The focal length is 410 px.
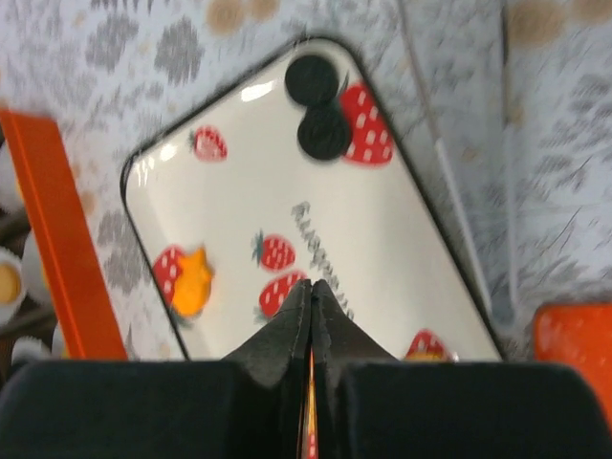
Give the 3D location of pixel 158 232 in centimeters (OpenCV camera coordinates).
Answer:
(-14.8, 0.4, 41.8)

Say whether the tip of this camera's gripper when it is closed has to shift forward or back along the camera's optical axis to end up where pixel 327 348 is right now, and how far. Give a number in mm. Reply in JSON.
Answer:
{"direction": "back", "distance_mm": 67}

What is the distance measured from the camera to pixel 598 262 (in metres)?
0.285

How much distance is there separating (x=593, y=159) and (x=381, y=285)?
178 mm

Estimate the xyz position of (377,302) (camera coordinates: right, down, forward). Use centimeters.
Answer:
(5.9, 6.0, 33.8)

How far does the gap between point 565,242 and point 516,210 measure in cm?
4.0

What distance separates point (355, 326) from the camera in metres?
0.095

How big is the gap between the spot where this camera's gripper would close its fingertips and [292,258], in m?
0.217

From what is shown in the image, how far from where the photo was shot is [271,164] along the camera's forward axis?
1.216 feet

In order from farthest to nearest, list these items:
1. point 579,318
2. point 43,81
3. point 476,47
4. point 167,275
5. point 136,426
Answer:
point 43,81 > point 167,275 > point 476,47 > point 579,318 > point 136,426

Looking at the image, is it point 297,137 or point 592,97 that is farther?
point 297,137

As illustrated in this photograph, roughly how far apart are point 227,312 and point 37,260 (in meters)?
0.244

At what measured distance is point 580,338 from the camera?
0.282m

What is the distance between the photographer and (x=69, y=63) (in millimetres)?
460

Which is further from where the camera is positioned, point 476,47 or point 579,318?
point 476,47

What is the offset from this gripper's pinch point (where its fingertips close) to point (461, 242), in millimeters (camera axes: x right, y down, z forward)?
(116, -10, 163)

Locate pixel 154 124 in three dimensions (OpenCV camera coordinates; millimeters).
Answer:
(-153, -105, 420)

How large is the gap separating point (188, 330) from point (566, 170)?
0.353 meters

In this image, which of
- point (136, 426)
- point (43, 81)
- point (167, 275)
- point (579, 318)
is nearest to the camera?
point (136, 426)

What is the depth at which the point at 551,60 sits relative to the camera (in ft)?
0.961

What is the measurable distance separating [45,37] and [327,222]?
0.396 metres

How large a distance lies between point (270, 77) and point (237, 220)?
13.1 centimetres

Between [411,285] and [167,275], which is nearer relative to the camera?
[411,285]

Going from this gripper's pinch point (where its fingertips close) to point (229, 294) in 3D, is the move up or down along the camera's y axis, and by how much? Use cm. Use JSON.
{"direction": "down", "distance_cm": 4.1}

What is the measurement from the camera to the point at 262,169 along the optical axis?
14.72 inches

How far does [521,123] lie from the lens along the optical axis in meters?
0.301

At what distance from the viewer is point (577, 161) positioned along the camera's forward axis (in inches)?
11.35
